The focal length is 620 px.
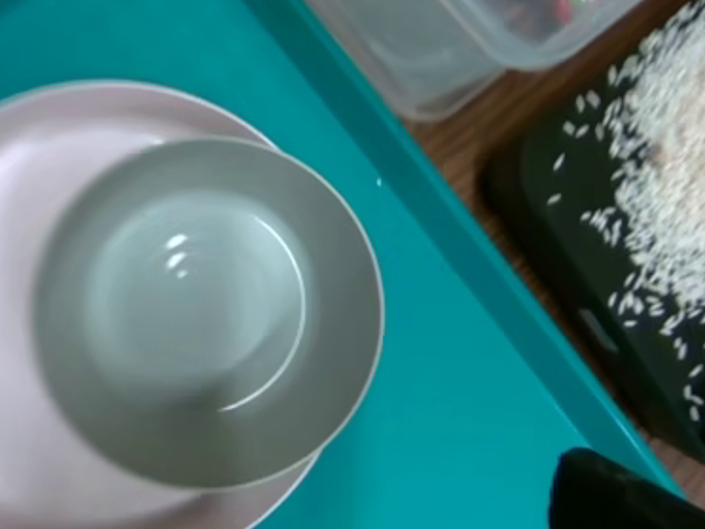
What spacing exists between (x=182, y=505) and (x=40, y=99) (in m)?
0.167

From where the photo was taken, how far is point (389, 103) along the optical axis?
0.269 meters

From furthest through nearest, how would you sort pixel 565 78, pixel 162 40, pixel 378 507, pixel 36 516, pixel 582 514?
1. pixel 565 78
2. pixel 378 507
3. pixel 162 40
4. pixel 36 516
5. pixel 582 514

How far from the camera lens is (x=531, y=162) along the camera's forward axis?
11.72 inches

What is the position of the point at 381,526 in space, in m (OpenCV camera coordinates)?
(0.012, 0.114, 0.275)

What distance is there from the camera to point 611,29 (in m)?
0.311

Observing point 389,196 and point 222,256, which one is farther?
point 389,196

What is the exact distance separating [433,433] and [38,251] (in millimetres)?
185

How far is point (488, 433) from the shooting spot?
11.41 inches

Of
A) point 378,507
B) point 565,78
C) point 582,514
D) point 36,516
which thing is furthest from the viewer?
point 565,78

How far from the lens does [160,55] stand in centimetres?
24.7

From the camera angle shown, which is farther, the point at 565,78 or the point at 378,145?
the point at 565,78

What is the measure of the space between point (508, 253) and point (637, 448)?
0.340 ft

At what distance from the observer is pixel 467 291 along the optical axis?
28.7cm

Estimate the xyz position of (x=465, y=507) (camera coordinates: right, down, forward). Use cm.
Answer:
(4.9, 10.8, 28.6)

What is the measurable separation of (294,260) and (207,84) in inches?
3.28

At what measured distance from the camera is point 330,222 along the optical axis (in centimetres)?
23.8

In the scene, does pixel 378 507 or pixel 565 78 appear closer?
pixel 378 507

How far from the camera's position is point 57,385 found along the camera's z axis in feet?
0.696

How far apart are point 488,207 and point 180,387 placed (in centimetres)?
15.8

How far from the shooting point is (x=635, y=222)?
1.025 ft

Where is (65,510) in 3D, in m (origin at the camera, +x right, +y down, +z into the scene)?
(-0.111, 0.096, 0.227)

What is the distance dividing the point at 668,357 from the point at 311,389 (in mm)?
179
